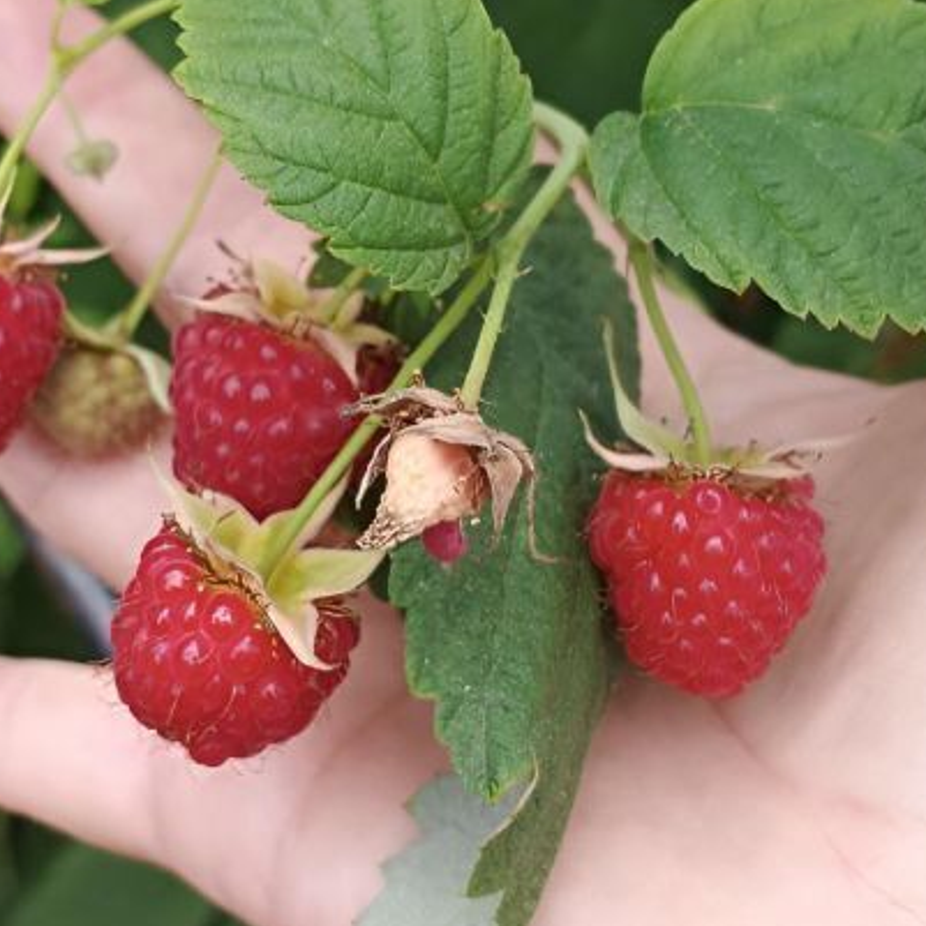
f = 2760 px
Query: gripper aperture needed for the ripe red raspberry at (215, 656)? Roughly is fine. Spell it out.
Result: two centimetres
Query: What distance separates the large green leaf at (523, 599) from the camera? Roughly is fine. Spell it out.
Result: twenty-three centimetres
